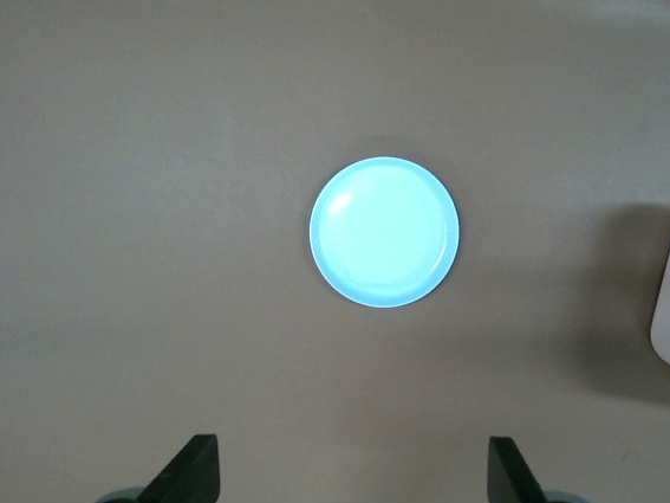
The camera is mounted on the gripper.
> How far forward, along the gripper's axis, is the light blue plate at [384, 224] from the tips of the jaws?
approximately 17 in
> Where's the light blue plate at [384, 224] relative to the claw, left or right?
right
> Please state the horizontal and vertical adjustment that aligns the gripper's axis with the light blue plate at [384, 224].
1 in right / 4 in up
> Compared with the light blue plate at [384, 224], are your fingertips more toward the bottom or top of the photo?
bottom
